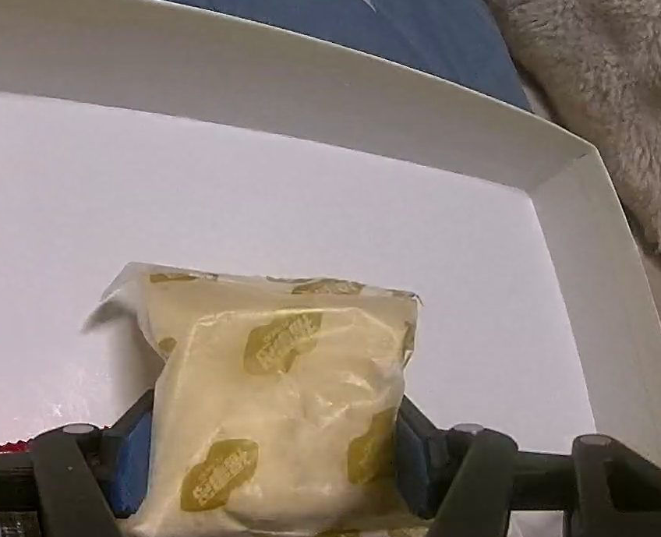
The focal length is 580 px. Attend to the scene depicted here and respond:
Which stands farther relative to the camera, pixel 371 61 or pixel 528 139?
pixel 528 139

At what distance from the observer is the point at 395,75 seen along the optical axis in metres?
0.23

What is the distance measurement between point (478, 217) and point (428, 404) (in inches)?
4.35

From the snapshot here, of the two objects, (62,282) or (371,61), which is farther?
(371,61)

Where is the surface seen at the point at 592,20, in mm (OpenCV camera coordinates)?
(195, -179, 367)

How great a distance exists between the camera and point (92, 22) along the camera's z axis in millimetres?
164

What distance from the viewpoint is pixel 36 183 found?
6.73 inches

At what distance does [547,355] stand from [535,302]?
0.093 feet

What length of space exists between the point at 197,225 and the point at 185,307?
0.234 feet

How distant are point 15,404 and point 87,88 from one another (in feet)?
0.37

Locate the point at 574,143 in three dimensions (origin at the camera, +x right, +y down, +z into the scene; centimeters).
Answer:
(13.4, -6.7, 29.3)

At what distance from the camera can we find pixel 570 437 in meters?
0.27

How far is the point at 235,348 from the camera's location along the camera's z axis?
5.21 inches

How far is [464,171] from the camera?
29.3 centimetres

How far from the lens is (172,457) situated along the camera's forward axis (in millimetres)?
120

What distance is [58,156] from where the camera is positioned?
0.18 m

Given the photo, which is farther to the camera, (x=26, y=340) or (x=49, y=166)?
(x=49, y=166)

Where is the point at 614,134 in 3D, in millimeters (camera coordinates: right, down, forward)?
(220, -101, 401)

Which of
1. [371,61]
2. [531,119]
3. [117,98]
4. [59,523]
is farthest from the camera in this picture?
[531,119]

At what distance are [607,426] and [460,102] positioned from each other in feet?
0.60

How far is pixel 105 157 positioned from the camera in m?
0.19

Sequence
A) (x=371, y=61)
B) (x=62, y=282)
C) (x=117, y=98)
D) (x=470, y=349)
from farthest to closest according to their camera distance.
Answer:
(x=470, y=349) → (x=371, y=61) → (x=117, y=98) → (x=62, y=282)

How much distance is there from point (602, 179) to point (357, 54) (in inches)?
6.51
